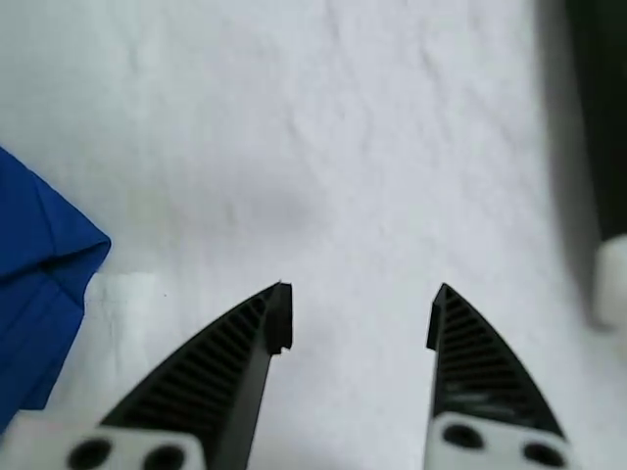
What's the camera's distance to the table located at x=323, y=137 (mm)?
Approx. 173 mm
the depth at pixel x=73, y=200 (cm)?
Approx. 18.5 cm
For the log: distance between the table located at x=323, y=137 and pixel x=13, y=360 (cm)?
Approx. 14.4 cm
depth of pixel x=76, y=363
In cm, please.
Approx. 18.0 cm
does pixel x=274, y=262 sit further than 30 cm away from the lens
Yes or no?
No
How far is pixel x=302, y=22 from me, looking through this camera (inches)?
Approx. 6.5 in
